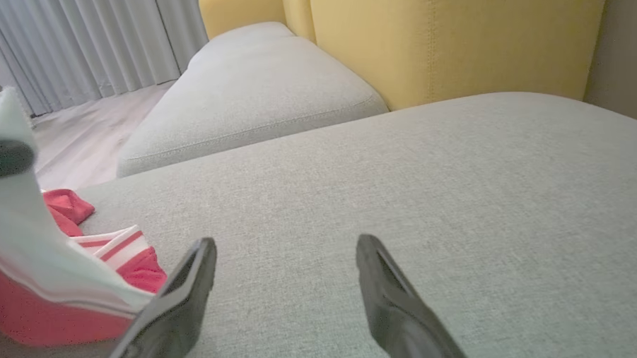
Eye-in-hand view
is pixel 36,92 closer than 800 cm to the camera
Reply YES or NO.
YES
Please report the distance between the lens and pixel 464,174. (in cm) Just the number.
30
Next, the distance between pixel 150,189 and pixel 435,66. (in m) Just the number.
0.48
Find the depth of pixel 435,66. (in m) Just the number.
0.61
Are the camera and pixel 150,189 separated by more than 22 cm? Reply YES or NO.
YES
